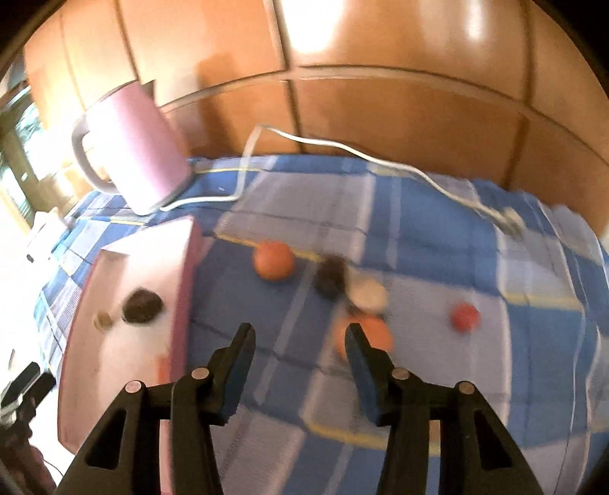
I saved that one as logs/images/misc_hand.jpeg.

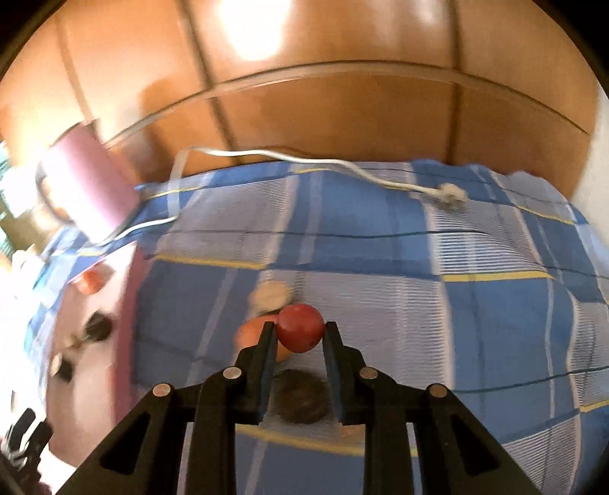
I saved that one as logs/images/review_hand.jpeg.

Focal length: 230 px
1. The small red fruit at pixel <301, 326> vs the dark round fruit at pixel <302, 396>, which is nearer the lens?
The small red fruit.
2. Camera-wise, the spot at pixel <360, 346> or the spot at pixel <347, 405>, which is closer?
The spot at pixel <347, 405>.
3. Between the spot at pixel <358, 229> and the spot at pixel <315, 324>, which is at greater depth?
The spot at pixel <358, 229>.
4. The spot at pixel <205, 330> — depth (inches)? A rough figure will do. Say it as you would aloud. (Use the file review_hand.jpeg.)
Eight inches.
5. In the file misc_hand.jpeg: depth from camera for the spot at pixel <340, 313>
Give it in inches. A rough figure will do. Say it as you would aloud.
Eight inches.
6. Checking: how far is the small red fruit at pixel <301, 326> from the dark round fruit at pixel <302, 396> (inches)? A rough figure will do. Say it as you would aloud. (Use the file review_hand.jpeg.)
Three inches.
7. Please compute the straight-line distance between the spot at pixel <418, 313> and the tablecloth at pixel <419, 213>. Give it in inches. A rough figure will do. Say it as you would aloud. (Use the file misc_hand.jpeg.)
Five inches.
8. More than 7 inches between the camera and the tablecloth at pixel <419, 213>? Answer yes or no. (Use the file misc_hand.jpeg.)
Yes.
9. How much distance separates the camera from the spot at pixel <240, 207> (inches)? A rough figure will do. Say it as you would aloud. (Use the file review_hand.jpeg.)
Twelve inches.
